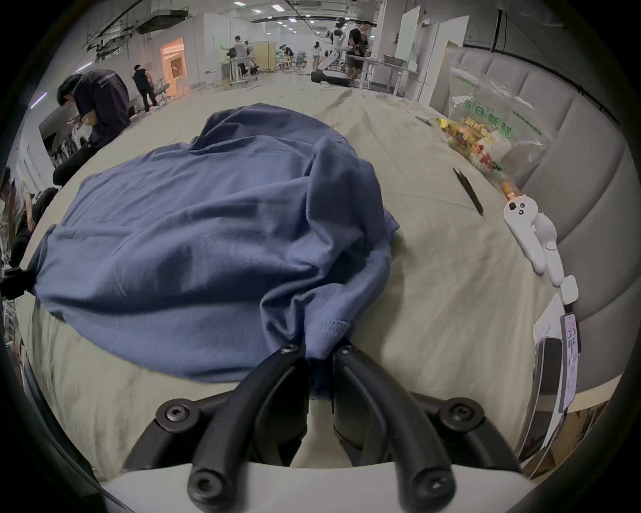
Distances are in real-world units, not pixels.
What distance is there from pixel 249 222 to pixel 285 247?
3.5 centimetres

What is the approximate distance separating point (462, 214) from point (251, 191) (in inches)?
9.32

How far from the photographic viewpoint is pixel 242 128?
0.699ft

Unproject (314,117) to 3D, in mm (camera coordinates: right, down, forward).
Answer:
(-13, -267, 299)

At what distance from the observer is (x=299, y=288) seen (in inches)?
4.67

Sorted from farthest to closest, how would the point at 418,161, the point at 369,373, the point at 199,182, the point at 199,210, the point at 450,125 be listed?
the point at 450,125
the point at 418,161
the point at 199,182
the point at 199,210
the point at 369,373

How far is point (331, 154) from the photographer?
12.0 cm

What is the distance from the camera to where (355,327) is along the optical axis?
0.11 meters

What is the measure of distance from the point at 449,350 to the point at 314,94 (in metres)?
0.67

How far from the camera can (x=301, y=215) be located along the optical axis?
0.13 meters

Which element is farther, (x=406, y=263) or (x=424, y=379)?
(x=406, y=263)

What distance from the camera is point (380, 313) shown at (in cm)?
12.4

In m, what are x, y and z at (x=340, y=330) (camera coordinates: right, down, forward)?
(0.010, 0.038, 0.092)

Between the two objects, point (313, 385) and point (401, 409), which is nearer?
point (401, 409)

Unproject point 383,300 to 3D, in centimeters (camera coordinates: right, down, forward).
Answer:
(4.5, 3.1, 12.9)

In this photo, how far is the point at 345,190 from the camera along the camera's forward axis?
0.12 meters

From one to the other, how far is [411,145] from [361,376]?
1.140 ft

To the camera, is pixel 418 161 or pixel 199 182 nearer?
pixel 199 182

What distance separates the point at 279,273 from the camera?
0.388ft

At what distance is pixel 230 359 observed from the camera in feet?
0.32

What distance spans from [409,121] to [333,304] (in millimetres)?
495

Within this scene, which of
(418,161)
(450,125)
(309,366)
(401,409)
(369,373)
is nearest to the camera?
(401,409)

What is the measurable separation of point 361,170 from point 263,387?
0.14m
